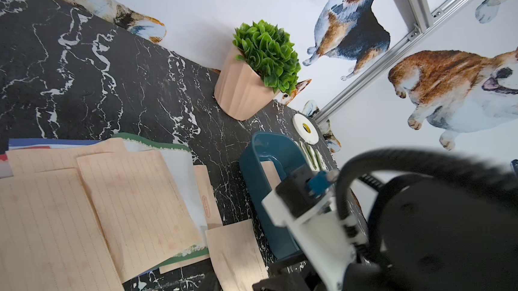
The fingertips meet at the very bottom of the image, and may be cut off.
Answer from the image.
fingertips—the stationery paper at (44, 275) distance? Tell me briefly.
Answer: roughly 7.7 inches
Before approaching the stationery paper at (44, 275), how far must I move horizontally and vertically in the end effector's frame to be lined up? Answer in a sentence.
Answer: Shift 7.0 inches to the left and 2.5 inches down.
